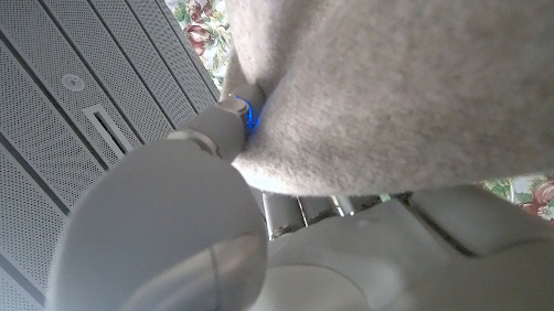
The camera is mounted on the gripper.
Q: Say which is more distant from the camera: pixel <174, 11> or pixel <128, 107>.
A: Pixel <128, 107>
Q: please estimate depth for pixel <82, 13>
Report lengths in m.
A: 1.23 metres
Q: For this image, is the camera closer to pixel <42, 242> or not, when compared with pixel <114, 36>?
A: Yes
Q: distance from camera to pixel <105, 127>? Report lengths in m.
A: 1.18 metres
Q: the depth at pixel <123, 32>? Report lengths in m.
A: 1.36 metres
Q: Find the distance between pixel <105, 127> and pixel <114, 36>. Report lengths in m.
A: 0.46 metres
